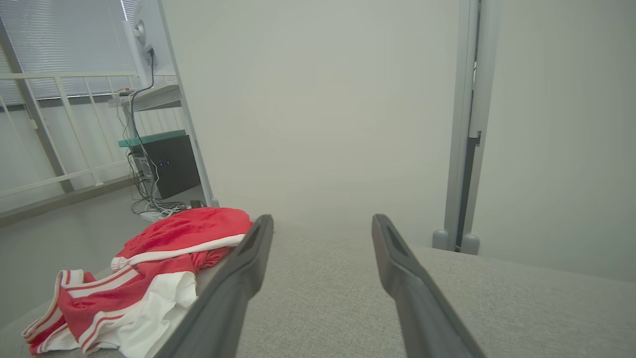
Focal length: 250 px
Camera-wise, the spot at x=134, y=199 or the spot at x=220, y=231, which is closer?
The spot at x=220, y=231.
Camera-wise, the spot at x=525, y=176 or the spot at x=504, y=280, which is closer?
The spot at x=504, y=280.
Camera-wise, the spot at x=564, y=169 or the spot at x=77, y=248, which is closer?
The spot at x=564, y=169.
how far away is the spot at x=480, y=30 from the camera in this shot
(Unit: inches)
18.7 inches.
